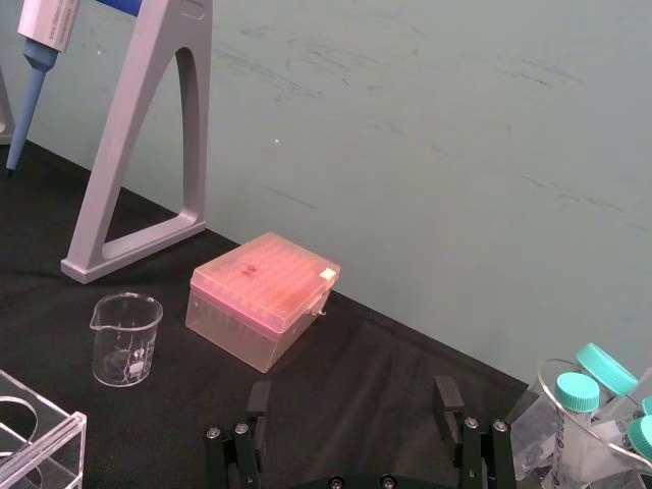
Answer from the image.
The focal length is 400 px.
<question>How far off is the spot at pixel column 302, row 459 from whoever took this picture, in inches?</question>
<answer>10.0 inches</answer>
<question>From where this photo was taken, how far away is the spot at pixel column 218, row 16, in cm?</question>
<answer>66.3 centimeters</answer>
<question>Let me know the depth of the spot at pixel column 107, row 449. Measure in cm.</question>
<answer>22.0 centimeters</answer>
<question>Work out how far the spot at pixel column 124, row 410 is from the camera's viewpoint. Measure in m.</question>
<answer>0.243 meters</answer>
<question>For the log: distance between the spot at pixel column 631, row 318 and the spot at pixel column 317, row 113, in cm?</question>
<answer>59.5 centimeters</answer>
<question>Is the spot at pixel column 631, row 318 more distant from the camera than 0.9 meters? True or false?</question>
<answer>false</answer>
